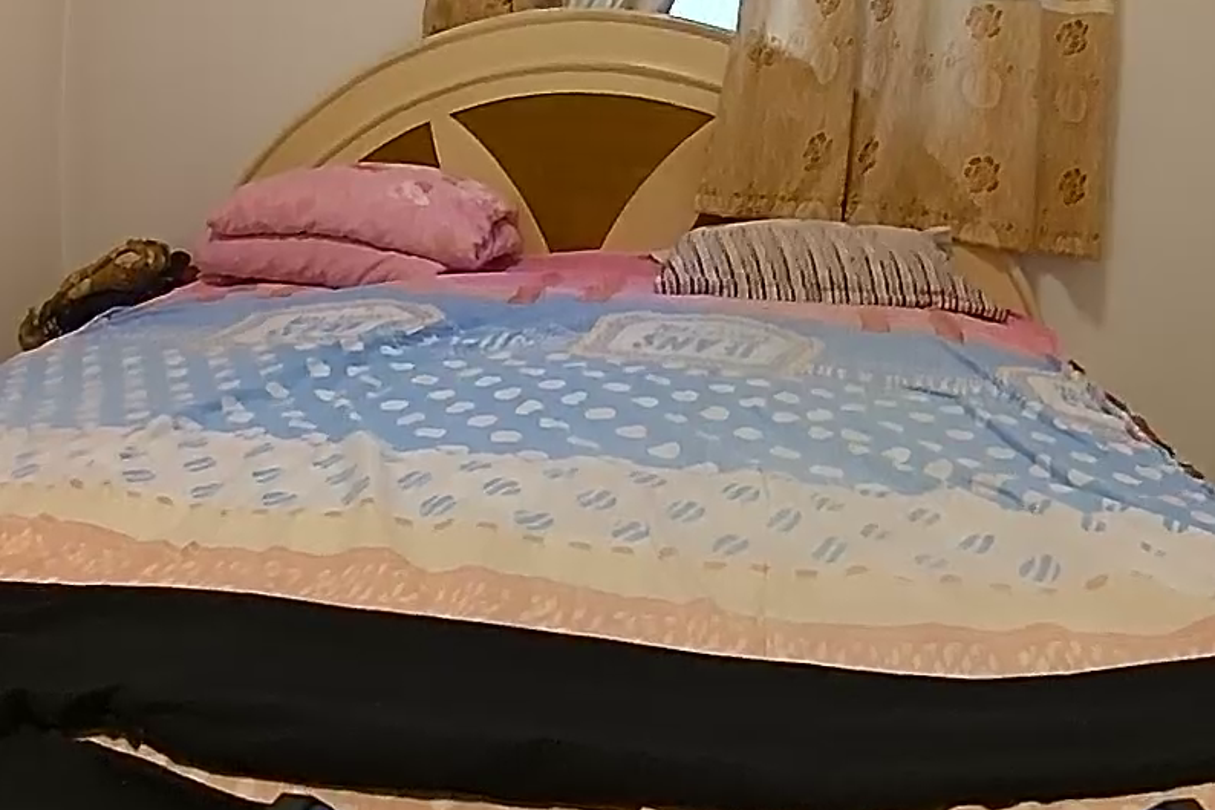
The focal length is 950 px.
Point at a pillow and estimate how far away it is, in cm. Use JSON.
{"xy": [726, 261], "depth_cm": 159.0}
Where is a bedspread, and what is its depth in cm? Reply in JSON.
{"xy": [768, 481], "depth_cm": 74.2}
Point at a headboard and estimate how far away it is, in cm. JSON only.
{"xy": [582, 115], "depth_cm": 180.6}
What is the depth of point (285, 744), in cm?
34.6
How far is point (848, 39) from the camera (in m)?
1.698
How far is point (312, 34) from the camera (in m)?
1.783
